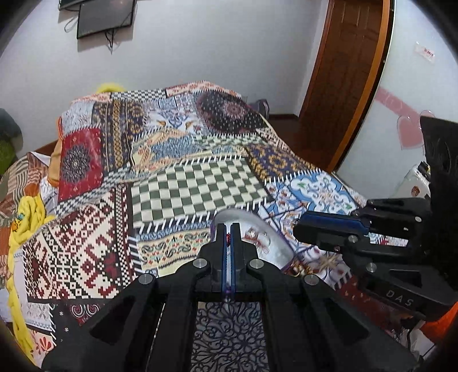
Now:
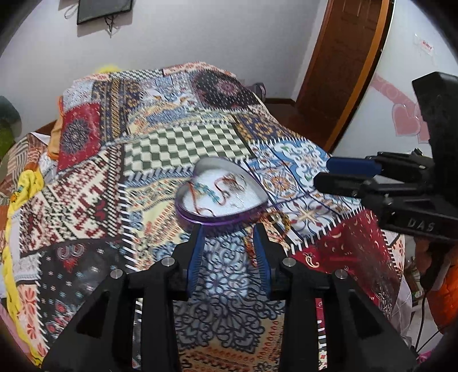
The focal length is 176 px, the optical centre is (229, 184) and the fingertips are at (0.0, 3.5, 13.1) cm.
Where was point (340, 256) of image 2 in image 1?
[360, 304]
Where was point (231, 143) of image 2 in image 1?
[247, 183]
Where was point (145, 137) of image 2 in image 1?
[152, 179]
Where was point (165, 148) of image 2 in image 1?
[176, 193]
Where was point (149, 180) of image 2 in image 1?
[162, 233]
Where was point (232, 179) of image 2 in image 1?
[254, 238]
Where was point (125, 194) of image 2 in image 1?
[137, 249]
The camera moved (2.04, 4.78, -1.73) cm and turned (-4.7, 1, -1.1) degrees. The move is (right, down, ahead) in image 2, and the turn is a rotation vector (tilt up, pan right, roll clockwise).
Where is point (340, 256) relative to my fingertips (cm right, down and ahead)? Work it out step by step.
In image 1: (360, 304)
Lens distortion: too large to triangulate
Estimated depth ≈ 14.9 cm
Right of the camera ≈ 11.8 cm
Down from the camera ≈ 7.7 cm
From the fingertips = (right, down, depth) − fingertips = (11.8, 7.7, 14.9) − (0.0, 3.5, 13.1) = (11.8, 4.2, 1.8) cm
Between the fingers? no
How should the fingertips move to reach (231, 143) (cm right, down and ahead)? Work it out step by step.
In image 1: (247, 183)
Lens distortion: small
Corrected for the turn = (247, 183) rotated by (4.7, -1, 1.1) degrees = (244, 169)
Parallax in y = 169 − 143 = 26 px
Pixels from centre = 169 − 184 = -15 px
Depth = (focal length × move down − pixels from centre × move ahead) / parallax = (176 × 4.78 − (-15) × (-1.73)) / 26 = (841.28 − 25.95) / 26 = 815.33 / 26 = 31.4 cm
Right of the camera ≈ 0.3 cm
Down from the camera ≈ -7.5 cm
From the fingertips = (right, down, depth) − fingertips = (0.3, -7.5, 31.4) − (0.0, 3.5, 13.1) = (0.3, -11.0, 18.3) cm
Between the fingers? no
